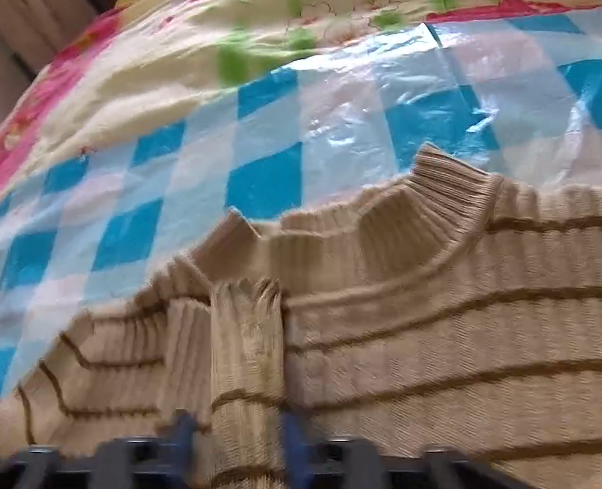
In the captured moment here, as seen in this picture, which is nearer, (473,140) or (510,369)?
(510,369)

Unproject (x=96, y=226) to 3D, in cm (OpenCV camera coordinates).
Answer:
(-15.6, -1.8, 31.8)

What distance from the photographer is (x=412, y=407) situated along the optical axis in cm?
14.1

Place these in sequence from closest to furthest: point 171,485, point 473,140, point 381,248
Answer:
1. point 171,485
2. point 381,248
3. point 473,140

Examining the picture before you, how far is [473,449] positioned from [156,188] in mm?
275

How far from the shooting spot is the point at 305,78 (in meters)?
0.313

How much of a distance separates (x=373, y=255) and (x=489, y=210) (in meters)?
0.053

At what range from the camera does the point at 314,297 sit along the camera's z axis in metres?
0.187

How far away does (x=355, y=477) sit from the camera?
0.244ft

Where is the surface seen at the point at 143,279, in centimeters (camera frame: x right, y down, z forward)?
(-9.6, 2.0, 25.8)

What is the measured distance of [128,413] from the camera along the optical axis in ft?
0.627

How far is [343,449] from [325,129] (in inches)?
8.29

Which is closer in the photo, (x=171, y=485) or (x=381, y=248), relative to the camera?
(x=171, y=485)

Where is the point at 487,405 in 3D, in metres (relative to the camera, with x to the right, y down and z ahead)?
(0.063, 0.050, 0.130)

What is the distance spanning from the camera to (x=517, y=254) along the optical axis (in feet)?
0.512

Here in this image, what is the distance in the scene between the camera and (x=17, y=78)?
185.6 centimetres

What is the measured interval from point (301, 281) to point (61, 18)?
216.5 centimetres

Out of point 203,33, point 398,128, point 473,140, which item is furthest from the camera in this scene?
point 203,33

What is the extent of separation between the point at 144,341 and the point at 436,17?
31.3 centimetres

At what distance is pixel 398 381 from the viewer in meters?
0.149

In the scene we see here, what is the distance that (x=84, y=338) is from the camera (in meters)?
0.234

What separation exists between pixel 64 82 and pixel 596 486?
3.218 ft

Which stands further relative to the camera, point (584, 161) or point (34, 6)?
point (34, 6)
